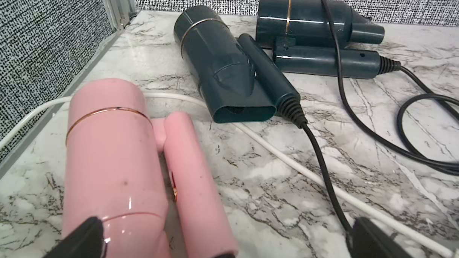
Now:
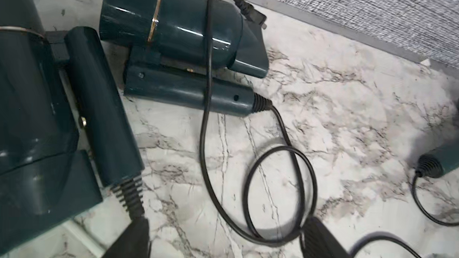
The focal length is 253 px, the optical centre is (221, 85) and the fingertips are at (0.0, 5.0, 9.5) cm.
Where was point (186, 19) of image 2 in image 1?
[310, 12]
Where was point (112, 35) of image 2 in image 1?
[262, 39]
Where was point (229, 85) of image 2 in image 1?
[354, 50]
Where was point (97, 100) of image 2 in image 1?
[261, 62]
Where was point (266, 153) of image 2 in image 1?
[409, 99]
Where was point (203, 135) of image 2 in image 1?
[342, 90]
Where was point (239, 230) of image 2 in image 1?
[408, 154]
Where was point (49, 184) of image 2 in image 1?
[246, 81]
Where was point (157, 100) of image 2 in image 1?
[299, 72]
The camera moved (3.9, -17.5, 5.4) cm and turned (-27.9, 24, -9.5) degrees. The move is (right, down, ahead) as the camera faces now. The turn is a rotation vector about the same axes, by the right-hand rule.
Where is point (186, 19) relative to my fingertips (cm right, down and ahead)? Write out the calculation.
In image 1: (310, 12)
Lens distortion: small
Corrected for the turn = (310, 12) rotated by (27.9, -24, 9.5) degrees = (233, -134)
Parallax in y = -134 - 19 = -153 px
Pixels from centre = -134 - 85 = -219 px
Depth = (focal length * move down - pixels from centre * move ahead) / parallax = (253 * (-17.5) - (-219) * 5.4) / (-153) = (-4427.5 - (-1182.6)) / (-153) = -3244.9 / (-153) = 21.2 cm
Right of the camera ≈ -2.9 cm
Down from the camera ≈ -5.2 cm
Offset = (right, down, depth) - fingertips = (-2.9, -5.2, 21.2) - (0.0, 5.0, 9.5) = (-2.9, -10.2, 11.7) cm
Is that point where the fingertips would close? no
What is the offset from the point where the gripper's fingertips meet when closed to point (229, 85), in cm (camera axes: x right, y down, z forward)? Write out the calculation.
In image 1: (354, 50)
Lens distortion: small
Corrected for the turn = (354, 50) rotated by (27.9, -24, 9.5) degrees = (263, -66)
Parallax in y = -66 - 85 = -151 px
Pixels from centre = -66 - 85 = -151 px
Depth = (focal length * move down - pixels from centre * move ahead) / parallax = (253 * (-17.5) - (-151) * 5.4) / (-151) = (-4427.5 - (-815.4)) / (-151) = -3612.1 / (-151) = 23.9 cm
Right of the camera = (x - centre x) * depth / focal length = (229 - 221) * 23.9 / 253 = 0.8 cm
Down from the camera = (y - centre y) * depth / focal length = (85 - 85) * 23.9 / 253 = 0.0 cm
Offset = (right, down, depth) - fingertips = (0.8, 0.0, 23.9) - (0.0, 5.0, 9.5) = (0.8, -5.0, 14.4) cm
Is that point where the fingertips would close? no
